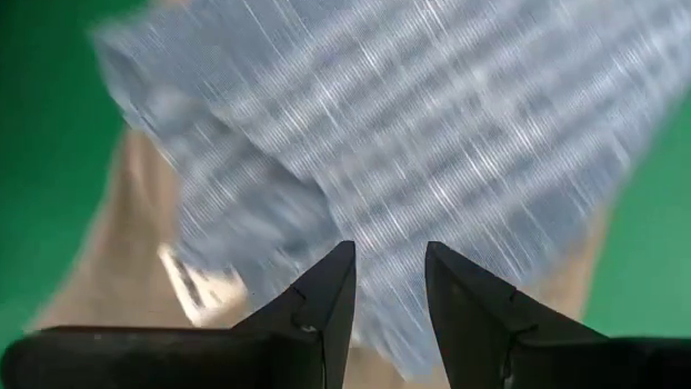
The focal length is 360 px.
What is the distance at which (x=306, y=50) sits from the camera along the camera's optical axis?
0.747 feet

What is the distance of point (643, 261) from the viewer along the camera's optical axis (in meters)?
0.218

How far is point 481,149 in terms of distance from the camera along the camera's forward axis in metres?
0.215

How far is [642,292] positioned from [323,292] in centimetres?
24.2

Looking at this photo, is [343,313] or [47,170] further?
[47,170]

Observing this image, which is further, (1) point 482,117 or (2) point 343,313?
(1) point 482,117

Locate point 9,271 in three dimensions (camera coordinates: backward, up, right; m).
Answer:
(-0.263, -0.057, -0.248)

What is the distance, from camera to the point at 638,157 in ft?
0.703

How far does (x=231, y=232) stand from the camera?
227mm

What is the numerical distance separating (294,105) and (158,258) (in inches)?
4.89

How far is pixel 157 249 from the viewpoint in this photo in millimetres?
214

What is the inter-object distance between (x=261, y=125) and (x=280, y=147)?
0.79 inches

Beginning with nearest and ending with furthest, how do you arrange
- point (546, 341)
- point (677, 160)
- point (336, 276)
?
point (546, 341)
point (336, 276)
point (677, 160)

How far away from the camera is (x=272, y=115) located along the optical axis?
0.231 metres

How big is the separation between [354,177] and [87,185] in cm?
19.3

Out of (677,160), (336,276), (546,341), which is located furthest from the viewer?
(677,160)

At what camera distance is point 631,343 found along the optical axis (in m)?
0.035

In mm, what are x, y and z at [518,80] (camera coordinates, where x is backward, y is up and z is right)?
(-211, 67, 102)

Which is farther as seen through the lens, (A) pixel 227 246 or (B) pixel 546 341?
(A) pixel 227 246

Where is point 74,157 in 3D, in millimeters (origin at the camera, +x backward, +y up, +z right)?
(-255, 27, -193)

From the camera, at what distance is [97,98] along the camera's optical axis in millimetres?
251

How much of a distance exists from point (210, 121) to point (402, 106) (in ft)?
0.413

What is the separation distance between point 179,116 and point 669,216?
0.316 metres
